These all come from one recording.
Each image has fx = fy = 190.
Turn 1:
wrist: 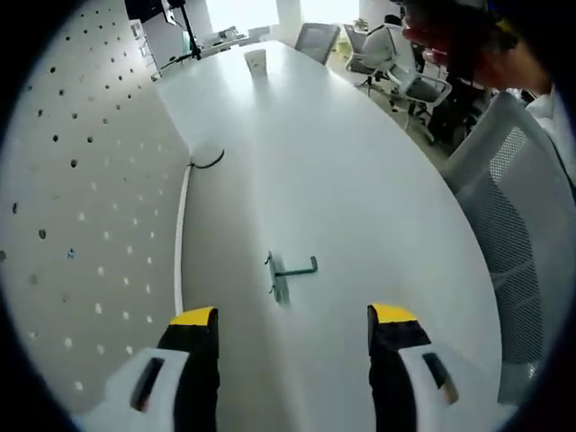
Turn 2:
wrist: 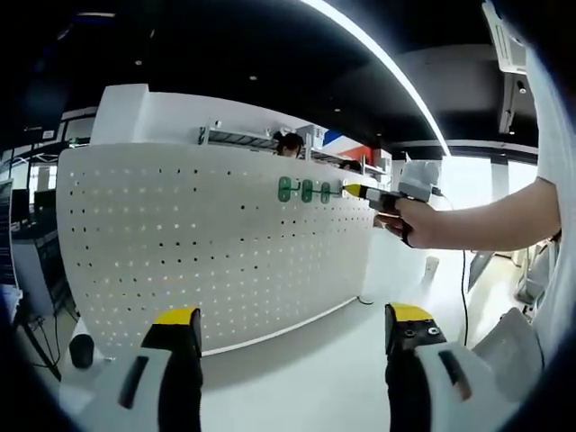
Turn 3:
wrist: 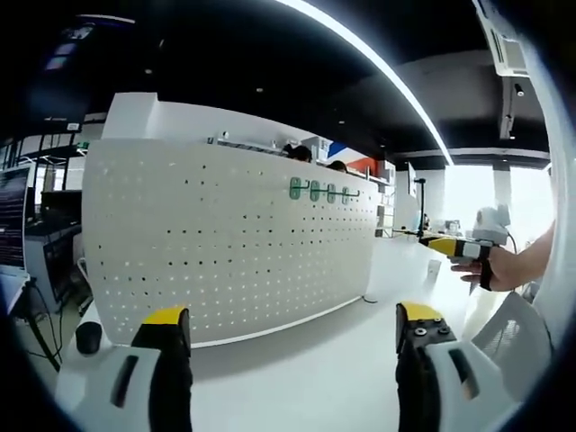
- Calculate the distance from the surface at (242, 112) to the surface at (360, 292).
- approximately 310.8 centimeters
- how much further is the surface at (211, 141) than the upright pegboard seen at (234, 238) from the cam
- approximately 210.0 centimeters
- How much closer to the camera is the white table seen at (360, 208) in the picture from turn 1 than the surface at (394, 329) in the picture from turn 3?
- 17.2 centimeters
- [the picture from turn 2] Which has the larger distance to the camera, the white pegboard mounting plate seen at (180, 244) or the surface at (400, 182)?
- the surface at (400, 182)
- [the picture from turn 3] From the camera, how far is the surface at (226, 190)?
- approximately 29.7 centimeters
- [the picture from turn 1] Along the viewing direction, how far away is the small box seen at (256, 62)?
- approximately 42.3 centimeters
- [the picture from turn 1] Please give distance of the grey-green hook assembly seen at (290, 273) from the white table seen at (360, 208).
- approximately 9.9 centimeters
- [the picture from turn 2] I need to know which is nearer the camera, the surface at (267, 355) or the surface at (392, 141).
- the surface at (267, 355)
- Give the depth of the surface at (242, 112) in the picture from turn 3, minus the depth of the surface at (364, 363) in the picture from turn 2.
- 243.2 centimeters
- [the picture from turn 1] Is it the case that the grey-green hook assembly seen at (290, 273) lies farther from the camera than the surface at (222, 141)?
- no
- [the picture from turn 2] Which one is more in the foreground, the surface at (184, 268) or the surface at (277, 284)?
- the surface at (184, 268)
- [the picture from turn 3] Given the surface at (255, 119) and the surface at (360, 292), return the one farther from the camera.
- the surface at (255, 119)
